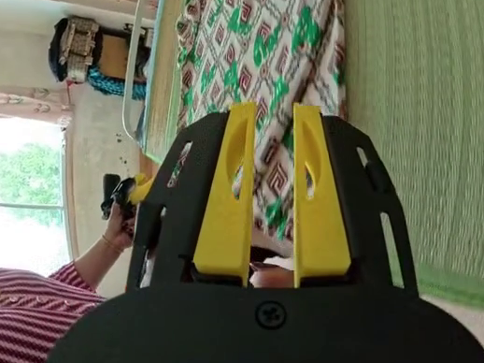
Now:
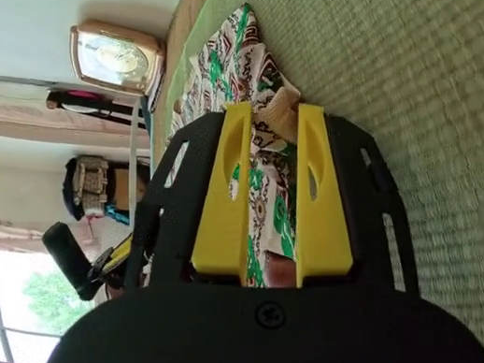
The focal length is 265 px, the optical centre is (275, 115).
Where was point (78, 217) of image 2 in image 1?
[61, 78]
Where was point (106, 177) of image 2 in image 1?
[94, 40]
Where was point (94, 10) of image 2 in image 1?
out of view
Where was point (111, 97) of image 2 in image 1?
out of view
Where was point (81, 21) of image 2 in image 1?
out of view
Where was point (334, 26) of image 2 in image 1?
out of view
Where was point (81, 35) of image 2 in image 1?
out of view
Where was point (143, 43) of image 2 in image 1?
out of view
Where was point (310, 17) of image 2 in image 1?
out of view
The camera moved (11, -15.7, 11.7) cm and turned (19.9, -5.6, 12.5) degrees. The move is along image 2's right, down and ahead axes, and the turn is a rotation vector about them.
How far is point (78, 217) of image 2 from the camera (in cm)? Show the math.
Same point in image 1: (61, 78)
Lens distortion: too large to triangulate
Estimated depth ≈ 191.3 cm
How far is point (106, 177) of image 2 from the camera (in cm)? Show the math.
Same point in image 1: (94, 40)
Lens distortion: too large to triangulate
Estimated depth ≈ 218.4 cm
